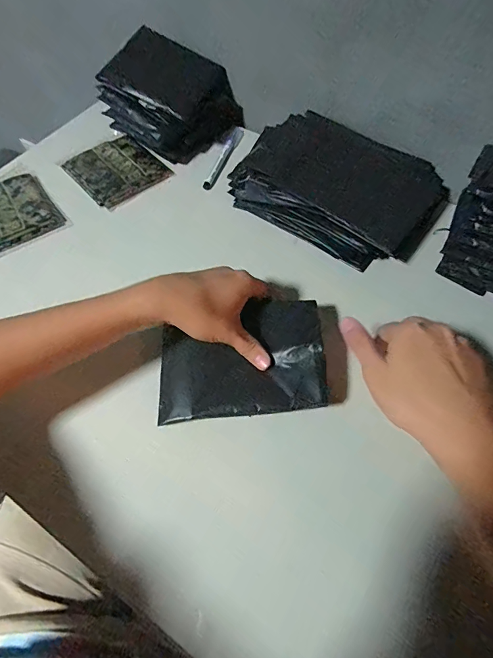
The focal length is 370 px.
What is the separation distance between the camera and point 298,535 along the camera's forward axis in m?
0.338

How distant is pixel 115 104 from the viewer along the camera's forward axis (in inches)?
21.53

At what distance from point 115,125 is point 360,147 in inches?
14.97

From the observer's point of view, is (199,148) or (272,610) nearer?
(272,610)

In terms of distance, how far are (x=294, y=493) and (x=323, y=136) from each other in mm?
482

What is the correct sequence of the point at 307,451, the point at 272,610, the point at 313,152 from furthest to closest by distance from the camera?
1. the point at 313,152
2. the point at 307,451
3. the point at 272,610

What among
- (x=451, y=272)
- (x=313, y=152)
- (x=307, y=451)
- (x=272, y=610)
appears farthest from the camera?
(x=313, y=152)

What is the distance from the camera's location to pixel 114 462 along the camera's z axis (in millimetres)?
353

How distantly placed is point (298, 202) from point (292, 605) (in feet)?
1.380

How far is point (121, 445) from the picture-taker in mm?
360

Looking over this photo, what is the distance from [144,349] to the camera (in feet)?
1.480

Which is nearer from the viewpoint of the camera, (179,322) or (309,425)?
(179,322)

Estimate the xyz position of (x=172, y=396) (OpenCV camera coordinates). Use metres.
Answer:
(-0.076, 0.069, 0.381)

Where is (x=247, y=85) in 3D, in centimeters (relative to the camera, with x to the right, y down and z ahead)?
(0.2, -38.8, 59.4)

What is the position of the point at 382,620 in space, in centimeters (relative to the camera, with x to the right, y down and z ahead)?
(10.9, 23.3, 29.7)

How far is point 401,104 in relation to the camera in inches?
19.86

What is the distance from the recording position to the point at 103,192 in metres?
0.530

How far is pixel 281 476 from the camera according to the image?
368 mm

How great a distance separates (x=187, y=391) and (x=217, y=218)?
10.53 inches

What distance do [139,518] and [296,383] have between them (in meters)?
0.190

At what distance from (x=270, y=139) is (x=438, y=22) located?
0.760ft

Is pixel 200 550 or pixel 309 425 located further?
pixel 309 425

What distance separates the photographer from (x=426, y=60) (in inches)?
18.31
